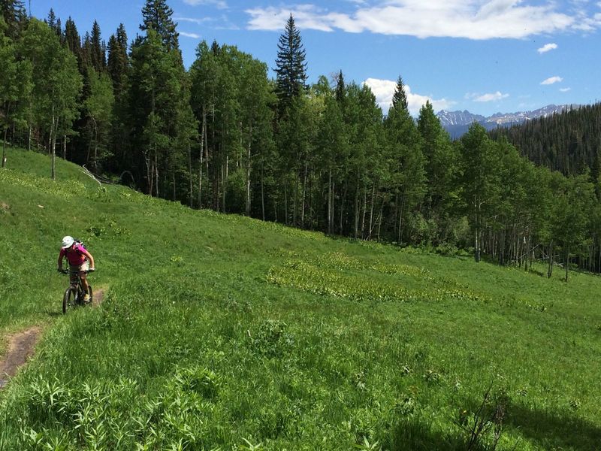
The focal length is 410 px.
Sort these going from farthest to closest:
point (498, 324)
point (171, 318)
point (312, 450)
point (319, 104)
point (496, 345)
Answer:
point (319, 104), point (498, 324), point (496, 345), point (171, 318), point (312, 450)

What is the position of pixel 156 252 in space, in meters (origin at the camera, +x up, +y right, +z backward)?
(-1.69, -8.88, -25.45)

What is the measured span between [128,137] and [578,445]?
239 feet

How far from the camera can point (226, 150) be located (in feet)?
178

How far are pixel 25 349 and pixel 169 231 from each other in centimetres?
2198

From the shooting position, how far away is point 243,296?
55.5 feet

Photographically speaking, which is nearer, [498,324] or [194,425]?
[194,425]

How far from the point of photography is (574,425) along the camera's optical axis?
8.52 meters

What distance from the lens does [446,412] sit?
293 inches

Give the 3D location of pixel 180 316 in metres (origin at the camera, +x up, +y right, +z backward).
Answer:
(-2.30, -3.02, -10.38)

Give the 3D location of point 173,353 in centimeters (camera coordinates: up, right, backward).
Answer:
(-244, -243, -787)

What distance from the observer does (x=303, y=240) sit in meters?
40.8

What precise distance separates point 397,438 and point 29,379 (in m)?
5.65

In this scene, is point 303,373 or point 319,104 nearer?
point 303,373

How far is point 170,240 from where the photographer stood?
28.8 meters

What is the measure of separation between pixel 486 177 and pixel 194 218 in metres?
36.4

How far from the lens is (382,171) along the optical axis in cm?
5269

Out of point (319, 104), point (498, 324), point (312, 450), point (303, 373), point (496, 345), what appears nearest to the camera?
point (312, 450)

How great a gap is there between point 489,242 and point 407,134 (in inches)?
1253

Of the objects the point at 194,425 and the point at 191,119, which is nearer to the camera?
the point at 194,425

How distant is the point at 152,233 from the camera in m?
28.9

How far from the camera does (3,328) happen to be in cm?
969

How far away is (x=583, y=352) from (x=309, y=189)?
5114 cm
